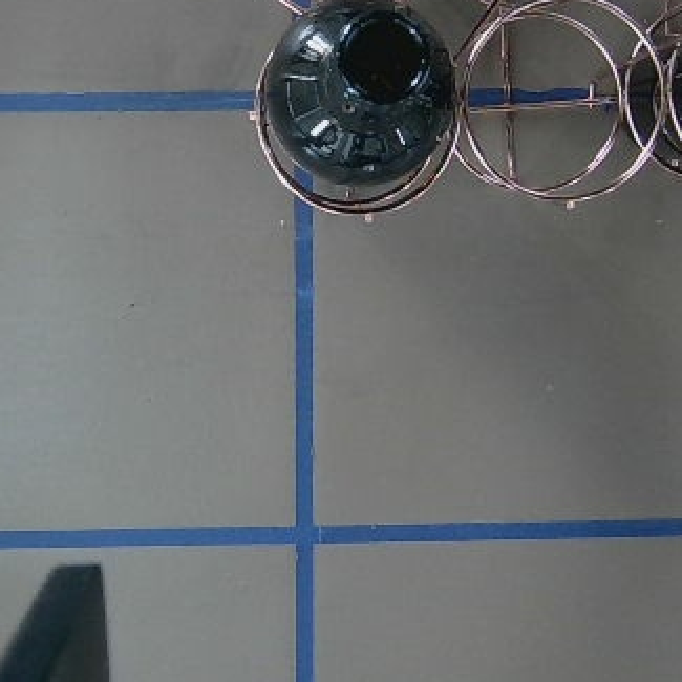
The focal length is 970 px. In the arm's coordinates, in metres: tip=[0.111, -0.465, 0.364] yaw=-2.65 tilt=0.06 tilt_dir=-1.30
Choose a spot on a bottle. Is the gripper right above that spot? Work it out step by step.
Bottle: pixel (357, 74)
Where the gripper would land: (339, 304)
Error right in the image ≈ 0.000 m
Error up in the image ≈ 0.094 m
Image right, in the arm's axes = (cos(yaw), sin(yaw)) = (cos(-2.65), sin(-2.65)) = (-0.882, -0.472)
Image up, in the arm's axes = (-sin(yaw), cos(yaw)) = (0.472, -0.882)
Move = error right × image right + error up × image up = 0.000 × (-0.882, -0.472) + 0.094 × (0.472, -0.882) = (0.044, -0.083) m
New position = tip + move = (0.111, -0.465) + (0.044, -0.083) = (0.155, -0.548) m
Distance to move = √(0.044² + (-0.083)²) = 0.094 m
Lined up (within 0.02 m)? 0.094 ≥ 0.02, so no
